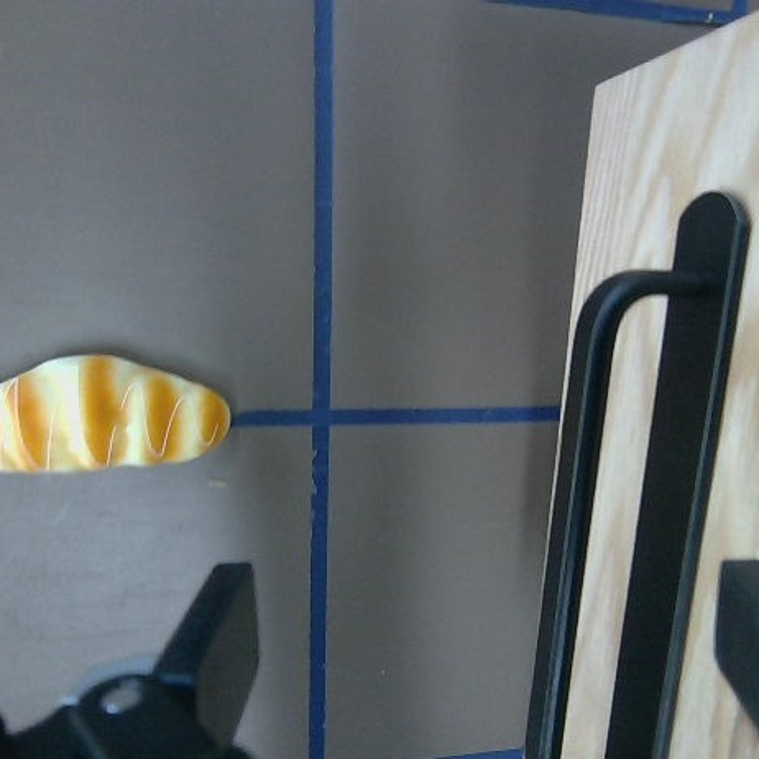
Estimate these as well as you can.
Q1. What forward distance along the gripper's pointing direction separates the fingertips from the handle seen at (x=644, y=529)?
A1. 6.4 centimeters

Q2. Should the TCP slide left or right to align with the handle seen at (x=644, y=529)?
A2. right

